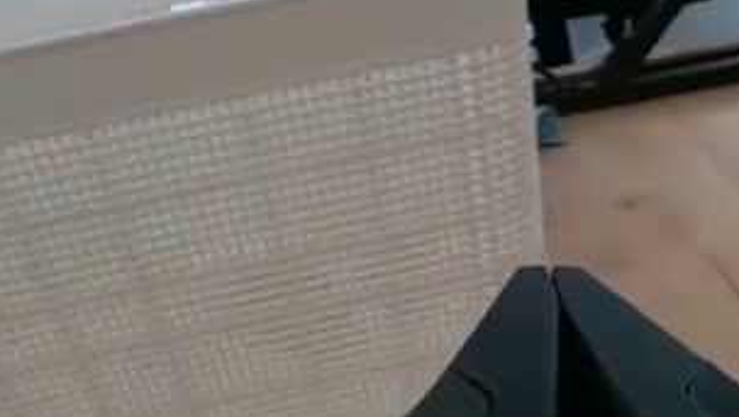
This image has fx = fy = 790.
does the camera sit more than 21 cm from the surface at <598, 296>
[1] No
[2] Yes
1
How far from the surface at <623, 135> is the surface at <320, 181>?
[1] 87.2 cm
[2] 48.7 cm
2
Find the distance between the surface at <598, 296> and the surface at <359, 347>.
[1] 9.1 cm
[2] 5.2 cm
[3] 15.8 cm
3
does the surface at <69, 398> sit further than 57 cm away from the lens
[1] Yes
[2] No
2
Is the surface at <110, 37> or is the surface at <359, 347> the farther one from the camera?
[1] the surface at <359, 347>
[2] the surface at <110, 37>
1
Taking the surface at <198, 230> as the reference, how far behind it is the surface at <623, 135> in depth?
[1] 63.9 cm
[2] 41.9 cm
2
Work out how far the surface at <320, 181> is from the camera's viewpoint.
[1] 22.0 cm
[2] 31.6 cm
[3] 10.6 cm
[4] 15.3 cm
1
